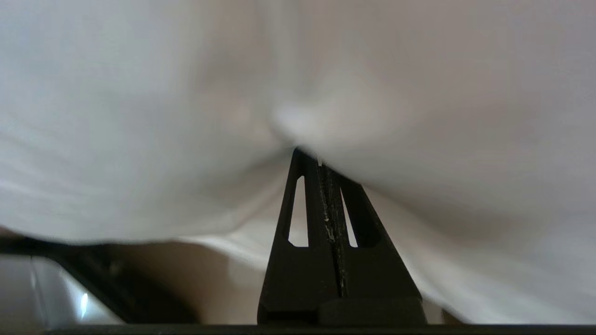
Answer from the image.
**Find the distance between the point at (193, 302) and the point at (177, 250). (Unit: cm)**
11.6

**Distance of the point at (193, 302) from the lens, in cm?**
63.9

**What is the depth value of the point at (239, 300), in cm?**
64.5

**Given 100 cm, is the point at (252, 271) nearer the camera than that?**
Yep

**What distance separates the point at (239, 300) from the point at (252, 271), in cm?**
7.1

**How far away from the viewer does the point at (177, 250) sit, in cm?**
63.6

